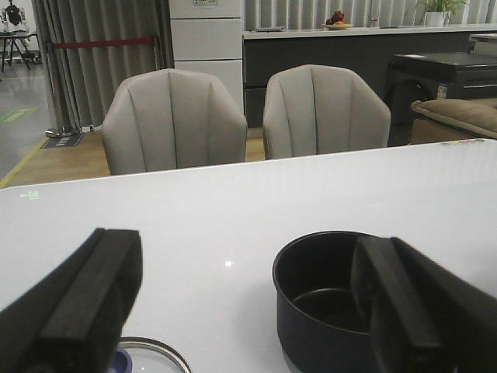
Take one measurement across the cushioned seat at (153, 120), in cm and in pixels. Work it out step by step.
Real size: about 41.6 cm
Opposite edges: (103, 126), (239, 111)
Size in the image = sqrt((239 - 103)^2 + (126 - 111)^2) = 137 px
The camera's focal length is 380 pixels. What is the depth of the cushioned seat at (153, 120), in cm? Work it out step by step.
Depth = focal length * real size / size in the image = 380 * 41.6 / 137 = 115.4 cm
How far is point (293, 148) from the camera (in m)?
1.346
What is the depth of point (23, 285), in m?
0.537
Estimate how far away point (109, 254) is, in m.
0.098
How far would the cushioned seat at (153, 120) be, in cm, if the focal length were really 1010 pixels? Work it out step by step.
Depth = focal length * real size / size in the image = 1010 * 41.6 / 137 = 306.7 cm
